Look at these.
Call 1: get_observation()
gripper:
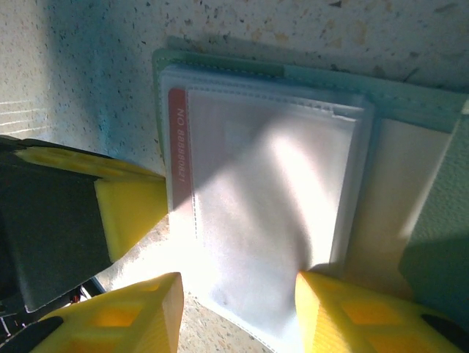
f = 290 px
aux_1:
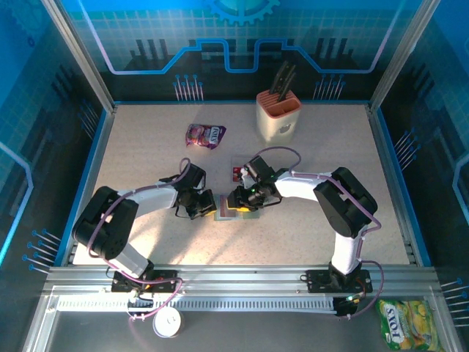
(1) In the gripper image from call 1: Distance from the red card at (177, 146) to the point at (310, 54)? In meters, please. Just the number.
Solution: 0.056
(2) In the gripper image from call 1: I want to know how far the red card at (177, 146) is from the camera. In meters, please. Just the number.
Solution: 0.107
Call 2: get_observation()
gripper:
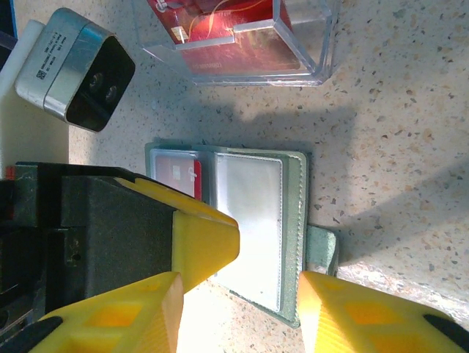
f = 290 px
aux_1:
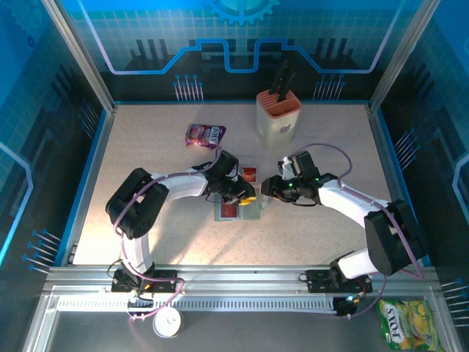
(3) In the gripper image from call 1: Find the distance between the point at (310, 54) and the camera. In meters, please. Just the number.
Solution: 0.076
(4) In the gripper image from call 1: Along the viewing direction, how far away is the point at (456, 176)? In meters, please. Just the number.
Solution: 0.060
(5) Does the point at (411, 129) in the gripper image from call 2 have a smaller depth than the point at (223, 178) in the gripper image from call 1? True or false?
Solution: False
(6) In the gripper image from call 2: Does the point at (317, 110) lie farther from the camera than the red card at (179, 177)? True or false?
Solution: False
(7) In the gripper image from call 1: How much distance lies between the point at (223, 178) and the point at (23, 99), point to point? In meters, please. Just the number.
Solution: 0.294
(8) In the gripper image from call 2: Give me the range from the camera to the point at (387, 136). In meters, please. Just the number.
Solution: 0.128
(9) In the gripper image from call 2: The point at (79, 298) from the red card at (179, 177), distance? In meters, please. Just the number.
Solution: 0.117
